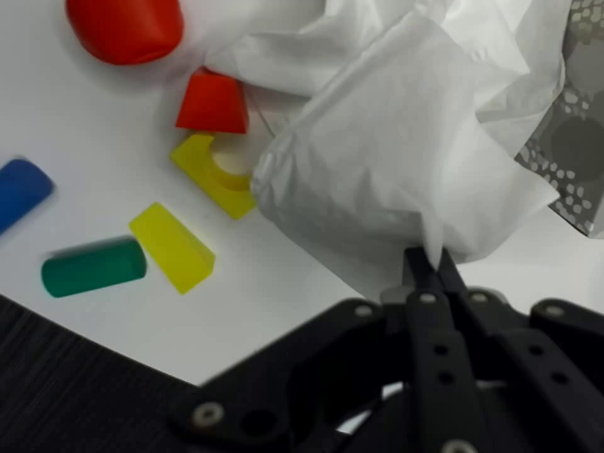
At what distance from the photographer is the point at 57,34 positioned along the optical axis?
0.282m

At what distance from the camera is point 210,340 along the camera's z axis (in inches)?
15.35

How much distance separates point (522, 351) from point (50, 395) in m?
1.584

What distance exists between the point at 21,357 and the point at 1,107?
49.86 inches

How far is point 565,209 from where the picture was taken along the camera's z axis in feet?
0.788

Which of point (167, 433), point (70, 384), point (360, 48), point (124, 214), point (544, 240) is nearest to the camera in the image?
point (167, 433)

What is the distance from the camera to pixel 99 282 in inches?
13.05

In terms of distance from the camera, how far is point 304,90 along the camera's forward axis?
273 millimetres

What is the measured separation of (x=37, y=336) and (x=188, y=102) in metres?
1.284

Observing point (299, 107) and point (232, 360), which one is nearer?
point (299, 107)

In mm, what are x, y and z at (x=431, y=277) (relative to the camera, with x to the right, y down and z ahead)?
(40, 16, 141)

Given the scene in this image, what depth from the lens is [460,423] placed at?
2.86 inches

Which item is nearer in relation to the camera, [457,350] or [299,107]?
[457,350]

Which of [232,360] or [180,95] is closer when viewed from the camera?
[180,95]

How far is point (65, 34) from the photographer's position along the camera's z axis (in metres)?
0.283

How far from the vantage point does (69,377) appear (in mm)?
1377

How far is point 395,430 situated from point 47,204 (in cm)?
31.4

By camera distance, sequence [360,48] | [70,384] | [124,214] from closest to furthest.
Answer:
[360,48], [124,214], [70,384]

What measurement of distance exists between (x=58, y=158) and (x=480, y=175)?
0.272m

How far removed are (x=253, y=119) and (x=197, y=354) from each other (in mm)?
205

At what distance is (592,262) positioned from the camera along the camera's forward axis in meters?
0.387

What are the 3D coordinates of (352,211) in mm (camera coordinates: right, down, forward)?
(18, -5, 162)

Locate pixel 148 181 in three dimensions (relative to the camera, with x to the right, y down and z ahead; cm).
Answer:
(-10.4, -3.1, 32.6)
